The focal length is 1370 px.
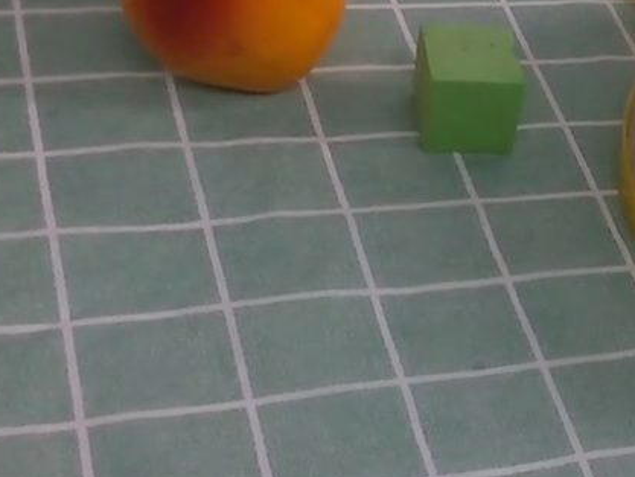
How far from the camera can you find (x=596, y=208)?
1.736 ft

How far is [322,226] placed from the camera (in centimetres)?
50.5

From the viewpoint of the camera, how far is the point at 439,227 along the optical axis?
0.512 m

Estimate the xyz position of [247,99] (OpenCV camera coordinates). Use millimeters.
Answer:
(-26, -53, 553)

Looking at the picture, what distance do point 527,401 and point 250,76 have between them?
168mm

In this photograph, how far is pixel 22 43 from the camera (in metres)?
0.563

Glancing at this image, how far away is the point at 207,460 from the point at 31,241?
0.107 m

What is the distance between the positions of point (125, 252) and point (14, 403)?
0.072m

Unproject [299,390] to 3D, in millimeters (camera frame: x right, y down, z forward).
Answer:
(-6, 49, 449)

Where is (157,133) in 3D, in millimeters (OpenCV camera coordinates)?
(-57, -38, 533)

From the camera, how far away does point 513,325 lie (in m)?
0.479

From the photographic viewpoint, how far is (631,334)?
1.576 feet

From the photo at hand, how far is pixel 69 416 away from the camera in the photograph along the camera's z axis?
433mm

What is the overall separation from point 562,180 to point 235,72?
0.130 metres

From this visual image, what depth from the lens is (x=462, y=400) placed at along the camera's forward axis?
45.1 centimetres

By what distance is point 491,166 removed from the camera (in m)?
0.541

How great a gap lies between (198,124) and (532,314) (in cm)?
14.8

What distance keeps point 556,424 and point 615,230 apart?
105mm
